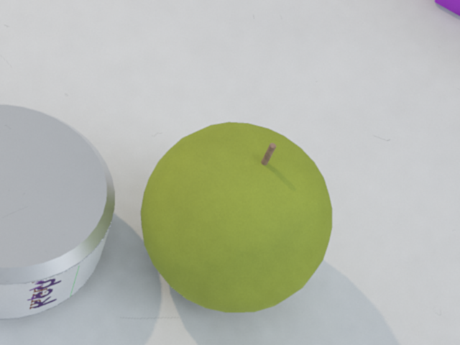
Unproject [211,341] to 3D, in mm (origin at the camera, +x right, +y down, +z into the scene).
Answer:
(-7, 69, 346)

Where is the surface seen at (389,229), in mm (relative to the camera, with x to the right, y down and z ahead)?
(77, 28, 412)

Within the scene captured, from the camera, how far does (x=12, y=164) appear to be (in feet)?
1.078

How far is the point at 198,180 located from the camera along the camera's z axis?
1.024 ft

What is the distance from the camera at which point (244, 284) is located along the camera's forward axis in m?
0.314

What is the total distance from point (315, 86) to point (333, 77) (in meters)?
0.015

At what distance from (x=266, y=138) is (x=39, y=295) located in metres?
0.104

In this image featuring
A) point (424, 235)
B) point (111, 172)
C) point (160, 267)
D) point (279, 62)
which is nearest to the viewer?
point (160, 267)

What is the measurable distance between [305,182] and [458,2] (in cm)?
26.3

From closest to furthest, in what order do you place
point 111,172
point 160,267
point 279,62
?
point 160,267
point 111,172
point 279,62

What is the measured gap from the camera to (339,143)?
0.439 metres

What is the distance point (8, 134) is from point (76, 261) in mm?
62

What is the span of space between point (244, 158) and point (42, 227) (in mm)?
79

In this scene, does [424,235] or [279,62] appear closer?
[424,235]

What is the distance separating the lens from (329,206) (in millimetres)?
332

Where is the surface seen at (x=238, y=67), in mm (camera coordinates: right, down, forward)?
(5, -56, 452)

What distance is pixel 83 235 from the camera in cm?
31.8

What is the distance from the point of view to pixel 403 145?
45.2 centimetres

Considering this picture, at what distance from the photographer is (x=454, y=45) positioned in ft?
1.710

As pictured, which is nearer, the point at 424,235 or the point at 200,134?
the point at 200,134

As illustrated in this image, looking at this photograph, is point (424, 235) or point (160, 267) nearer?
point (160, 267)

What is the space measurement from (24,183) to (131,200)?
2.55 inches

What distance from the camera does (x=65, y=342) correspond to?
328 millimetres
